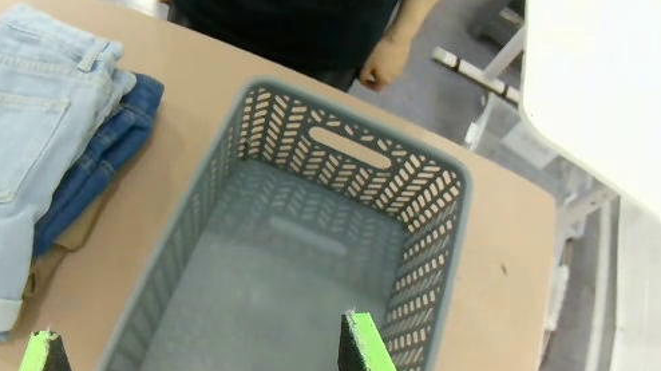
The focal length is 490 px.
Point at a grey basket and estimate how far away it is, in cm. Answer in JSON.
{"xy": [317, 214], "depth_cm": 50.5}
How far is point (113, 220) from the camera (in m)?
0.459
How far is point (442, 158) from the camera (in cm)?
42.1
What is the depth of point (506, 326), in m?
0.502
